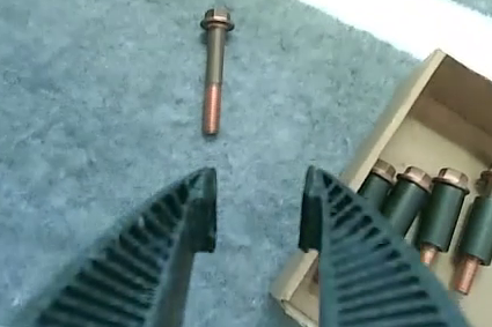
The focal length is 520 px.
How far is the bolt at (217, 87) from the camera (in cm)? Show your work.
Physical size ≈ 7.4 cm
Opposite edges: (217, 8), (217, 134)
Size in pixels = 134 - 8 = 126 px
Depth = focal length * physical size / size in pixels = 520 * 7.4 / 126 = 30.5 cm
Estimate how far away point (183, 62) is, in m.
0.311
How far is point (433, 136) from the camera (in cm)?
30.8
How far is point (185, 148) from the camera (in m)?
0.295
